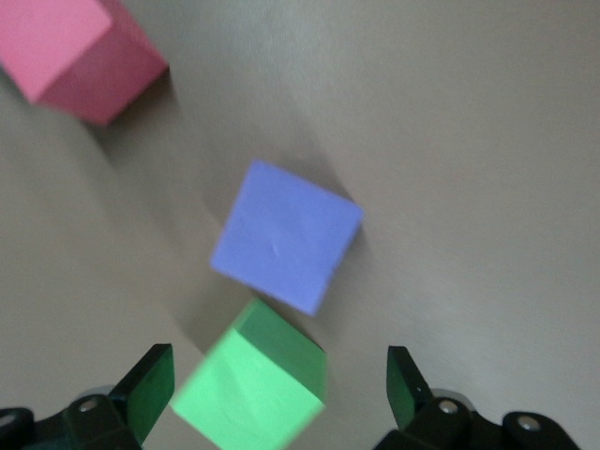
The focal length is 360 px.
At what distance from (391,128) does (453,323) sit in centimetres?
13.4

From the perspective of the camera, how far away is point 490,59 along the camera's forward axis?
22.0 cm

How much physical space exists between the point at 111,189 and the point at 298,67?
0.151 metres

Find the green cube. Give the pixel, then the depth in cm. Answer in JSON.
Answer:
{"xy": [250, 384], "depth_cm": 19.4}

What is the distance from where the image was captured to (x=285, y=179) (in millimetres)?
179

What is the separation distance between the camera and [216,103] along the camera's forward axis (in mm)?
236

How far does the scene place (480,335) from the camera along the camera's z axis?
240 millimetres

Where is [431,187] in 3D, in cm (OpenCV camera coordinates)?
(8.2, -2.7, 23.2)

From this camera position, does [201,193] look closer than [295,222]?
No

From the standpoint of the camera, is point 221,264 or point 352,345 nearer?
point 221,264

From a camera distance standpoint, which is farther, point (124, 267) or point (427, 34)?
point (124, 267)

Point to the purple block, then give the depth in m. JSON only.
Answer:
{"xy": [286, 238], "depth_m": 0.182}

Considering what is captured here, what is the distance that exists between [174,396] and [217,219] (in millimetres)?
133

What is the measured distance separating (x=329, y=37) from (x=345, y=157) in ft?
0.249

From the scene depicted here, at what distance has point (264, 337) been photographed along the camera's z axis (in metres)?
0.207

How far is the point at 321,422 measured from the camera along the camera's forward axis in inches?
10.06

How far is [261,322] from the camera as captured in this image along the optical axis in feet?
0.725

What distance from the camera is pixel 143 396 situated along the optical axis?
11.3 centimetres

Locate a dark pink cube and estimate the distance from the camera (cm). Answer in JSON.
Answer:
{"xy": [80, 55], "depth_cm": 18.1}

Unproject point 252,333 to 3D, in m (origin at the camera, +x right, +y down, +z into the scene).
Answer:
(-0.028, 0.058, 0.202)
